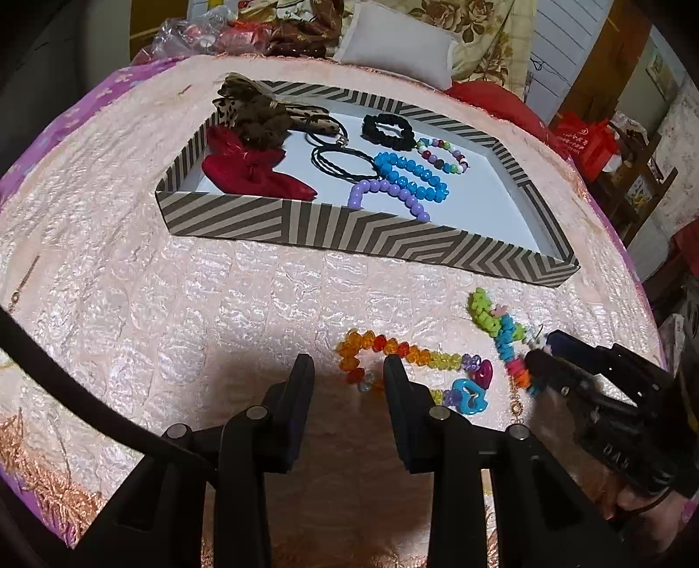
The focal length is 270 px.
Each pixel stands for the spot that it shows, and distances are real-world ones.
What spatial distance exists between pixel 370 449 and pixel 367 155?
0.757ft

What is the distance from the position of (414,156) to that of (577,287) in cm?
23.8

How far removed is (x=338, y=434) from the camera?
11.0 centimetres

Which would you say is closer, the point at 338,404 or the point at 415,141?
the point at 338,404

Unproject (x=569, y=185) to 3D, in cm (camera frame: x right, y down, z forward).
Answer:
(52.0, -24.0, 44.7)

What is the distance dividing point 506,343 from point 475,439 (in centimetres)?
11.8

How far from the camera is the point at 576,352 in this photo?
14.2cm

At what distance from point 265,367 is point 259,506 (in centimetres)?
8.1

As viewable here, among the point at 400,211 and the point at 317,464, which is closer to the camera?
the point at 317,464

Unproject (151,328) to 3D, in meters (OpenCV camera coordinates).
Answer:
(-0.106, 0.023, 0.113)

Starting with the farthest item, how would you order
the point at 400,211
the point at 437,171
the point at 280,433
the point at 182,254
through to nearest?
the point at 437,171, the point at 400,211, the point at 182,254, the point at 280,433

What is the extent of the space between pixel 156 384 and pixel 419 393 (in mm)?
120

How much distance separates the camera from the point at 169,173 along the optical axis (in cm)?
12.7

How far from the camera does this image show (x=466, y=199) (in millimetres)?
238

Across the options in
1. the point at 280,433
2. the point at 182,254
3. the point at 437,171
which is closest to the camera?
the point at 280,433

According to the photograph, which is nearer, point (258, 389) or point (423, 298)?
point (258, 389)

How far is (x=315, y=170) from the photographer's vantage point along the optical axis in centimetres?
20.7

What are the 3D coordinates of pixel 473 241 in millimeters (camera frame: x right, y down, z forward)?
(78, -27, 154)

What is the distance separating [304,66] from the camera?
0.427 meters

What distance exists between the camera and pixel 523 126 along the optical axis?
52.8 cm

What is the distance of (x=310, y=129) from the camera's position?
23.6 cm

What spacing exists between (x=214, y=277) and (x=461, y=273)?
163 millimetres

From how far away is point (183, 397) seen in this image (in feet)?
0.330
